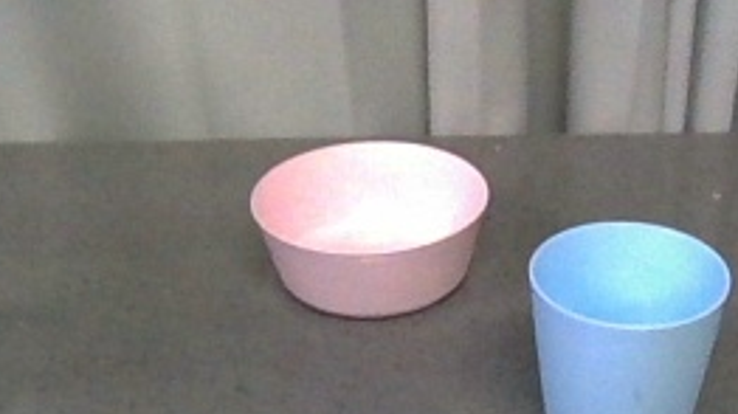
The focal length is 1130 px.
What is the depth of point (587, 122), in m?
0.744
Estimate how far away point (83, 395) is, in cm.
50.7
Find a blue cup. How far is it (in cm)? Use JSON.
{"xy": [629, 297], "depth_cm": 47.8}
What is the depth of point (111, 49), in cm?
73.4
